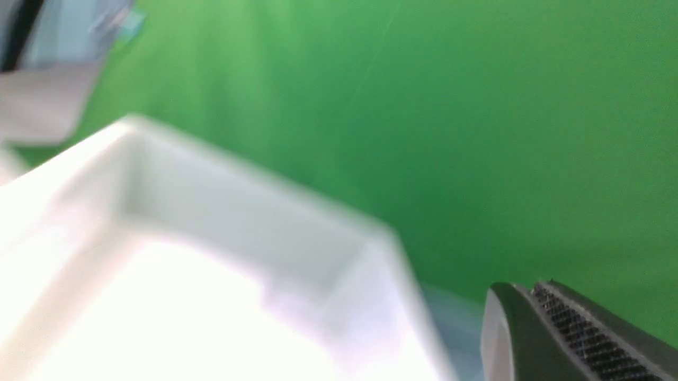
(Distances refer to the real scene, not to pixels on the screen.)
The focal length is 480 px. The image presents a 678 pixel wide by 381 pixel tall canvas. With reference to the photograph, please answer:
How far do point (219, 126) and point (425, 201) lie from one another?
0.954 ft

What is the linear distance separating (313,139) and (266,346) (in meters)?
0.26

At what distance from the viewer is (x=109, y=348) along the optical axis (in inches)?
17.31

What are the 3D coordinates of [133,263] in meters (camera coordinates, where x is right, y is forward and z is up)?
(-0.236, 0.546, -0.076)

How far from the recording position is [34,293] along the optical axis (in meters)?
0.43

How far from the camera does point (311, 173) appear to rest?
643 millimetres

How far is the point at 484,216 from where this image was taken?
646mm

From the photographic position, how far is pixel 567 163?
0.61m

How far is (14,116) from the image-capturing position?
67.5 centimetres

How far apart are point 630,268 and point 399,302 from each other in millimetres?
359

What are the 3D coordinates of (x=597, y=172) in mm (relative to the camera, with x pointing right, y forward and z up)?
(325, 611, 31)

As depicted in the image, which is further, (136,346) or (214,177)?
(214,177)

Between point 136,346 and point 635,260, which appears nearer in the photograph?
point 136,346

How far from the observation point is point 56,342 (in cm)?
42.1

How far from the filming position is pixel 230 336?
51.6 centimetres

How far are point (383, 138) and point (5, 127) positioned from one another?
0.51m

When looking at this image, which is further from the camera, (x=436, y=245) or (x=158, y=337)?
(x=436, y=245)

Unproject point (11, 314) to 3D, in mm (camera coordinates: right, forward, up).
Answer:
(-280, 407, -100)

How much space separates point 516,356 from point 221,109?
580mm

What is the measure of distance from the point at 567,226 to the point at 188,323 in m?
0.49

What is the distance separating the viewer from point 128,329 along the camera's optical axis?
0.47 meters
